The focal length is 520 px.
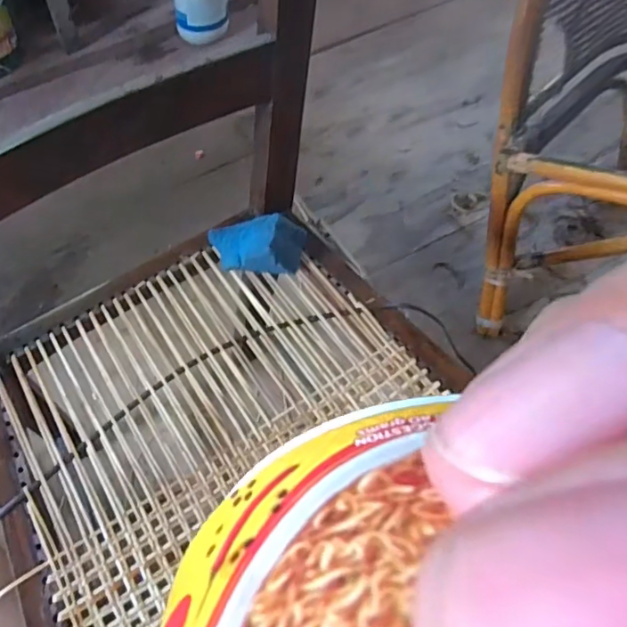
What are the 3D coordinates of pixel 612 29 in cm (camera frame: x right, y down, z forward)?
(50.0, -51.4, 106.7)

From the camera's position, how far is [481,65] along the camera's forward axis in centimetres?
156.9

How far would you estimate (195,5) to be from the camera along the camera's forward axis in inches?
54.55

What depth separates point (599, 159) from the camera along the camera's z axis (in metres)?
1.36

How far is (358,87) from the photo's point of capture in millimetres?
1630

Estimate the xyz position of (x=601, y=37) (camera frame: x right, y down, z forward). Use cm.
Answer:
(48.7, -50.5, 107.5)

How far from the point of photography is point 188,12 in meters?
1.39

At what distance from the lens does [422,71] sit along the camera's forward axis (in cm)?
164.5

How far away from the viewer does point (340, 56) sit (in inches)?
65.42

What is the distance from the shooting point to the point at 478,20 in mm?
1616

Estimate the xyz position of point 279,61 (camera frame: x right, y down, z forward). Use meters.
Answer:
(-0.041, -0.237, 0.484)

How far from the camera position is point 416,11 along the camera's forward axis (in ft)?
5.40
